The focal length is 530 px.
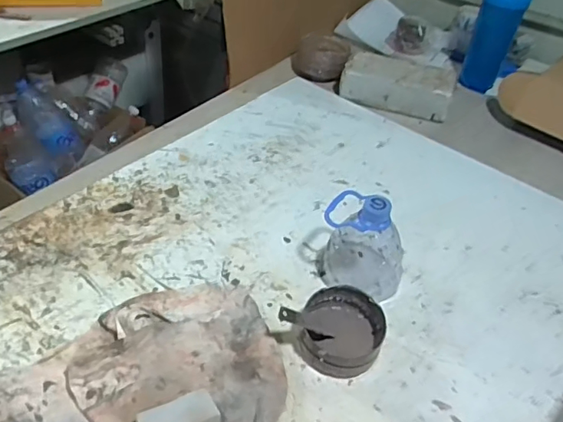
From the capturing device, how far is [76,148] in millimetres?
1537

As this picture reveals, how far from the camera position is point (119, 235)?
69.7cm

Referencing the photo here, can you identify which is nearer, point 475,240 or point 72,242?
point 72,242

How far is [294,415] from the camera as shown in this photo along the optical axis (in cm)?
53.0

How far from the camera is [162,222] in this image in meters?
0.72

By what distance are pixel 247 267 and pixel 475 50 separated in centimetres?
76.4

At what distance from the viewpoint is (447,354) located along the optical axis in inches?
23.80

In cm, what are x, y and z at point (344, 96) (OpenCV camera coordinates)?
(12.3, -22.5, 104.4)

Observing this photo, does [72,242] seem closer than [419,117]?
Yes

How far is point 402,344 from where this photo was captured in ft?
1.99

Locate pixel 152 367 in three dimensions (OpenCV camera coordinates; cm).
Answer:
(-13.1, 15.9, 53.9)

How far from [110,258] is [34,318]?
0.371 feet

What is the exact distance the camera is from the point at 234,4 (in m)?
1.00

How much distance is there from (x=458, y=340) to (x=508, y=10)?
72.7 centimetres

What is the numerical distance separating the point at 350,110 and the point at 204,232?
440 mm

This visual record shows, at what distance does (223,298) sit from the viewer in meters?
0.62

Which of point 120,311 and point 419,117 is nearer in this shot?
point 120,311

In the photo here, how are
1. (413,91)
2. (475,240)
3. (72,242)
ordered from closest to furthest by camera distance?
1. (72,242)
2. (475,240)
3. (413,91)

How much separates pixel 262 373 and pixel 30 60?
4.891 feet

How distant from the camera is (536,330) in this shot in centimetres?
63.8

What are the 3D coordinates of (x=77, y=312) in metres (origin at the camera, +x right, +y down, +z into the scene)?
(-0.230, 0.114, 0.598)

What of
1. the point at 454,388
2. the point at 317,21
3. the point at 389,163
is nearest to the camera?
the point at 454,388

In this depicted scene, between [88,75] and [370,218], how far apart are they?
141.4 centimetres
